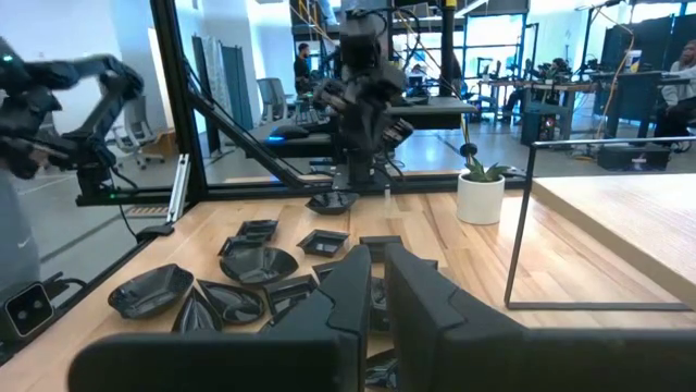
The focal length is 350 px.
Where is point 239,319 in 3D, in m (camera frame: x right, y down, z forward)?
(-0.113, 0.129, 0.375)

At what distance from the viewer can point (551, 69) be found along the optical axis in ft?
13.145

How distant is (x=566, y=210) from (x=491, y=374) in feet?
0.890

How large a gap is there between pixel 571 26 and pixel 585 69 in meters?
0.503

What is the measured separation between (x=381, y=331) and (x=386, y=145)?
0.375 m

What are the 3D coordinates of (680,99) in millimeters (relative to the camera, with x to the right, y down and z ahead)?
(3209, -948, 3362)

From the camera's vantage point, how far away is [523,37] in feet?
13.345

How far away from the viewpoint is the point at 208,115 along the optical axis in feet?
2.390

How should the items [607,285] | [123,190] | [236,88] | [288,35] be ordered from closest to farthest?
[607,285] < [123,190] < [288,35] < [236,88]

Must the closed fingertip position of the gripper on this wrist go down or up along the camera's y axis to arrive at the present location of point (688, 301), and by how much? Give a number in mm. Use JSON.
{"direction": "down", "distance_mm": 30}

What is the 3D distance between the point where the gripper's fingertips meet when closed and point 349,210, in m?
0.575

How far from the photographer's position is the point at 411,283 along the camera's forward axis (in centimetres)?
8.0

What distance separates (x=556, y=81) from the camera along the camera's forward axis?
4.015 meters

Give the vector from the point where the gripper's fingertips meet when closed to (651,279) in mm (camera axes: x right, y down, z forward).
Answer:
(153, 25, 78)

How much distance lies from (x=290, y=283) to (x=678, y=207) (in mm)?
370

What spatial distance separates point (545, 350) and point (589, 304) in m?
0.436

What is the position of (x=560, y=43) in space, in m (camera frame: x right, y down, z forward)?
(2.443, -1.766, 3.978)

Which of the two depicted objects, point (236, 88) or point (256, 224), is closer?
point (256, 224)

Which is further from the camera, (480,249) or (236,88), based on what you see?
(236,88)

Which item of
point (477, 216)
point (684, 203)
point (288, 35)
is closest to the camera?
point (684, 203)

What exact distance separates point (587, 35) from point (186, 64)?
14.723ft

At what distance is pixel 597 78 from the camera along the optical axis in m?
3.717

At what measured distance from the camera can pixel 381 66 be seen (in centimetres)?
55.3

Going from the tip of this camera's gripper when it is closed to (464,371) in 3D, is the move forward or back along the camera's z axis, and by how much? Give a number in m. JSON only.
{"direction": "back", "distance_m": 0.053}

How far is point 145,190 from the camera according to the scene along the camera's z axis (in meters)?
0.816

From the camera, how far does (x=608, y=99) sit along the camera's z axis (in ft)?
11.960

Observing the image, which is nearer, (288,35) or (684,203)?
(684,203)
